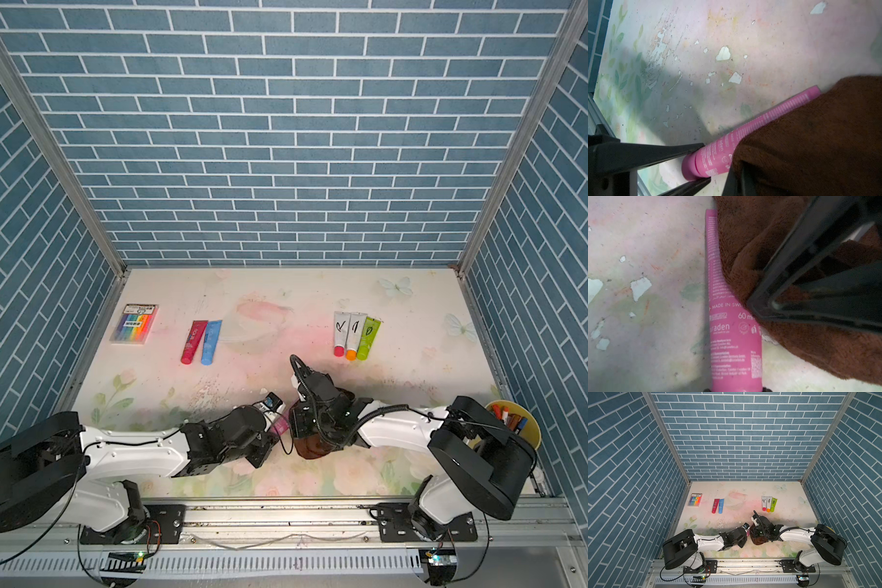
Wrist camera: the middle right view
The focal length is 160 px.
(1) how far is the pink toothpaste tube at pixel (733, 336) away from the gripper tips
Measure in cm. Return JSON.
Solution: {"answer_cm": 3.2}
